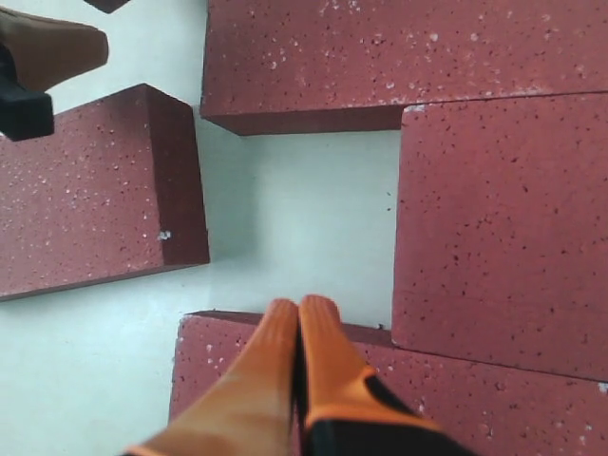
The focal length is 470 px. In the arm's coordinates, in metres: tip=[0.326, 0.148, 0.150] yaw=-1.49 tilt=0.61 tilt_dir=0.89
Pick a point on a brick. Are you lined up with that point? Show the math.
Brick: at (102, 195)
Where the gripper would land if it went straight down: (405, 286)
Gap right in the picture ≈ -0.169 m
Gap up in the picture ≈ 0.044 m
Picture right, in the arm's axes = (cos(yaw), sin(yaw)) = (cos(-1.49), sin(-1.49)) = (0.081, -0.997)
Picture up, in the arm's axes = (-sin(yaw), cos(yaw)) = (0.997, 0.081)
Move = gap right * picture right + gap up * picture up = -0.169 * (0.081, -0.997) + 0.044 * (0.997, 0.081) = (0.030, 0.172) m
Target = tip + move = (0.326, 0.148) + (0.030, 0.172) = (0.356, 0.320) m
Distance to move = sqrt(0.030^2 + 0.172^2) = 0.175 m
Lined up (within 0.02 m)? 0.175 >= 0.02, so no
